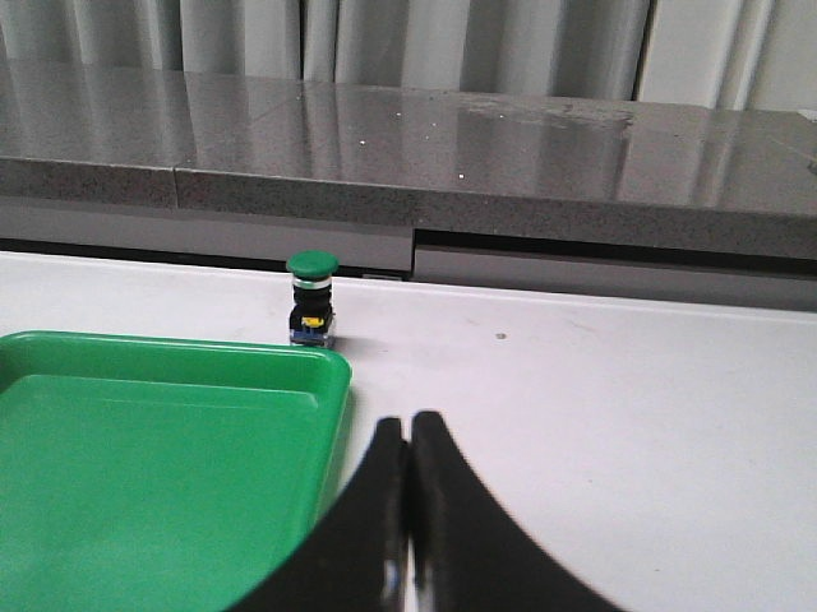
Q: For the slowest grab of the green tray located at (166, 464), should the gripper parked at the right or left edge of the picture be used?
A: Right.
Q: Coming at the green button located at (310, 264) from the side nearest the gripper: is that from the left or right in the image?
A: Right.
